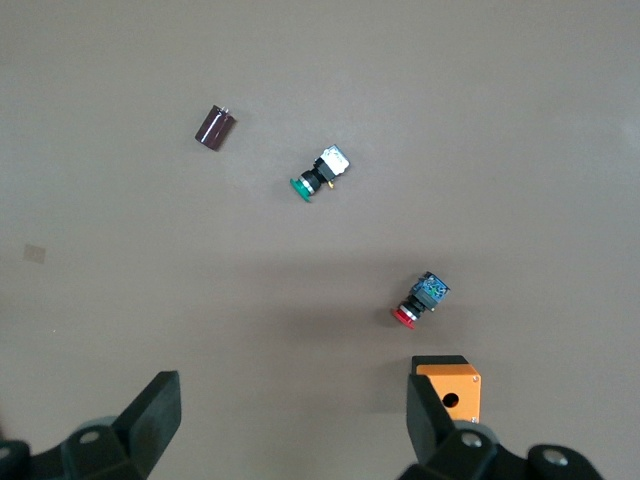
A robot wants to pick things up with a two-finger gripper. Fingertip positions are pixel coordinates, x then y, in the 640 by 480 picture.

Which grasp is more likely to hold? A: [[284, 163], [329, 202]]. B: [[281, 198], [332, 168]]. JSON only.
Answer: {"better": "A", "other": "finger_hits_object"}

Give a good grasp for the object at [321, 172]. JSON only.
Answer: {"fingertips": [[307, 158], [336, 192]]}

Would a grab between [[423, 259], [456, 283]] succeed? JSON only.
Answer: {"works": false, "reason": "slips"}

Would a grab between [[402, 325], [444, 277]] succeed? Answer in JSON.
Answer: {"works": true}

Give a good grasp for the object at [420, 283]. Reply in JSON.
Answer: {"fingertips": [[402, 286], [435, 310]]}

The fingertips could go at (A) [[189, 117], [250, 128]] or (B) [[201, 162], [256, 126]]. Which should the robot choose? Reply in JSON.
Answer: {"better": "A", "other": "slips"}

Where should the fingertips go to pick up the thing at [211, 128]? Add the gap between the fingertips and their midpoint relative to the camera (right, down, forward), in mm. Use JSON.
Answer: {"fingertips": [[200, 118], [232, 139]], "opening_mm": 51, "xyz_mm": [-142, -151, 518]}

